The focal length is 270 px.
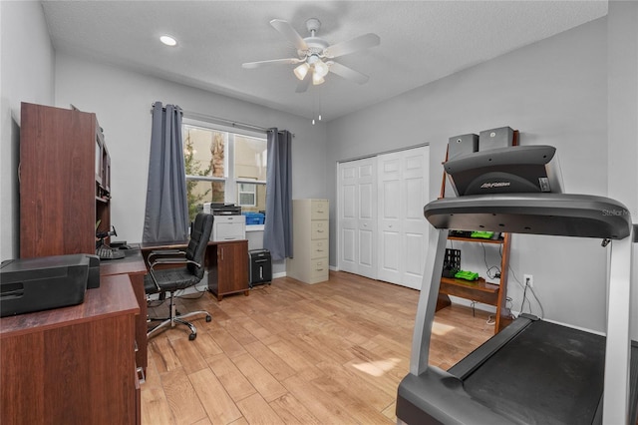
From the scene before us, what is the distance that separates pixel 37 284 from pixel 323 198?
14.0ft

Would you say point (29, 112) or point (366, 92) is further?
point (366, 92)

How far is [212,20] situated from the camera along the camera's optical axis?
2.30 meters

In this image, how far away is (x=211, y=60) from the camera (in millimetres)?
2918

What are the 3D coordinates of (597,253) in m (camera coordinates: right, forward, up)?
(2.39, 2.29, -0.35)

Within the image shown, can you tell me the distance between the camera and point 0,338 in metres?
0.84

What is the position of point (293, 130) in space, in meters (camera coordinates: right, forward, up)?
(-0.44, 4.63, 1.42)

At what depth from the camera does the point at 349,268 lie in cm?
470

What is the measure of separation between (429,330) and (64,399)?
135 centimetres

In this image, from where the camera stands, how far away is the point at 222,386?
5.68 feet

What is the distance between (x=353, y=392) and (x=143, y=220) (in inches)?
119

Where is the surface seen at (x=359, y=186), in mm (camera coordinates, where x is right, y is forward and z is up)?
(684, 4535, 448)

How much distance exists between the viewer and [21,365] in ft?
2.86

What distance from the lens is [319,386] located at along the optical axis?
1.73 meters

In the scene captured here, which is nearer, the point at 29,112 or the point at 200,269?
the point at 29,112

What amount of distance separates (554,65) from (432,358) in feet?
9.45

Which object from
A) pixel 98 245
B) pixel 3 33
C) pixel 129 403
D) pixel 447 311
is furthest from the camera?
pixel 447 311

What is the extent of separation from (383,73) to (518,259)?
2.55 m

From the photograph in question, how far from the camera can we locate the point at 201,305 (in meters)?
3.15

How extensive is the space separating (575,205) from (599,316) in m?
2.53

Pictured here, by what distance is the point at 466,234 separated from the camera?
2.85 m

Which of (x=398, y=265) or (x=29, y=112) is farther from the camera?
(x=398, y=265)

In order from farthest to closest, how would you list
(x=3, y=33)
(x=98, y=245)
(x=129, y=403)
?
(x=98, y=245) > (x=3, y=33) > (x=129, y=403)
